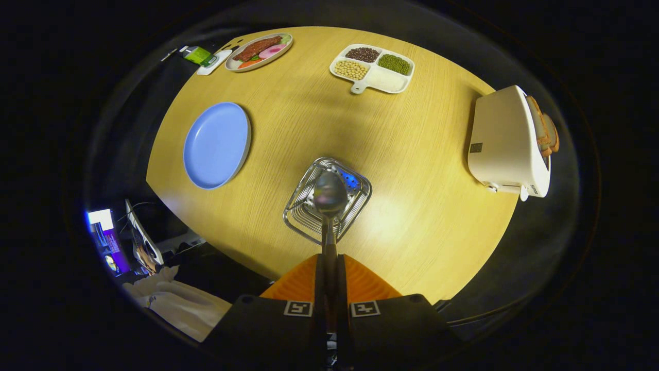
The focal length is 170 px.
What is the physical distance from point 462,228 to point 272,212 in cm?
38.4

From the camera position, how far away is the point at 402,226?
0.278 meters

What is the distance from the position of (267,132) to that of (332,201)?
21.5 centimetres

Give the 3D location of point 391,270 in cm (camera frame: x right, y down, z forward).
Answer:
(11.3, 17.7, 28.7)

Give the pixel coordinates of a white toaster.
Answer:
[507, 142]

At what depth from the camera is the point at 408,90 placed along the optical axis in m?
0.255

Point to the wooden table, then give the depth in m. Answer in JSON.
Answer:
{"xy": [412, 155], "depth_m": 0.267}

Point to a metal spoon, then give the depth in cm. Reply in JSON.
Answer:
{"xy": [330, 195], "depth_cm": 18.9}

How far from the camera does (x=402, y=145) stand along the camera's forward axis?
0.879 feet

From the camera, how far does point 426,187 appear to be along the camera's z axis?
269 millimetres

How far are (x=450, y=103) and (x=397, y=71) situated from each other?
0.136 m

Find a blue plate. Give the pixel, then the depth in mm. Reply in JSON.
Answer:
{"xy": [217, 145], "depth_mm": 294}

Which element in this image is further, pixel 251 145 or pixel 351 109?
pixel 251 145

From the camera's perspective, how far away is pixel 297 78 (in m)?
0.273

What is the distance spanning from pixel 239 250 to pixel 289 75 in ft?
1.503

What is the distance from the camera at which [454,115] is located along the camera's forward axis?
0.249m

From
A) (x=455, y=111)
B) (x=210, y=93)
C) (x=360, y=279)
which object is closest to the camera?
(x=360, y=279)

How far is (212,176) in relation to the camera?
29.9 centimetres

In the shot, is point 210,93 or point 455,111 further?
point 210,93

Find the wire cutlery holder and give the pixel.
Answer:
(309, 206)

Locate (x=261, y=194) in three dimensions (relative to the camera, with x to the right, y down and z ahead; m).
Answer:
(-0.137, 0.004, 0.299)

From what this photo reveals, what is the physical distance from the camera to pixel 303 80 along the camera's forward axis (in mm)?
273
